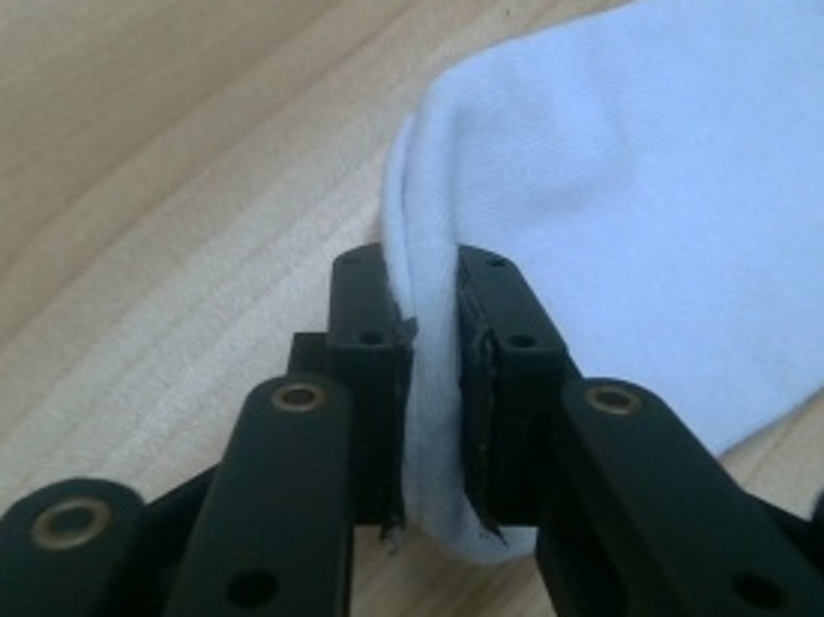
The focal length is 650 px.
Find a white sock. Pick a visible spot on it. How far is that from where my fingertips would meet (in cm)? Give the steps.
Where the fingertips would meet: at (403, 289), depth ≈ 10.8 cm
White sock: at (720, 154), depth ≈ 12.3 cm
Forward = object depth − fingertip depth = 12.3 − 10.8 = 1.5 cm
Right of the fingertips ≈ 6.1 cm
Down from the fingertips ≈ -2.6 cm
Straight-line distance = √(forward² + right² + down²) = √(1.5² + 6.1² + (-2.6)²) = 6.8 cm
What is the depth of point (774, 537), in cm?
5.5
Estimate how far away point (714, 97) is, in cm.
12.8
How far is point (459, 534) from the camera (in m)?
0.098
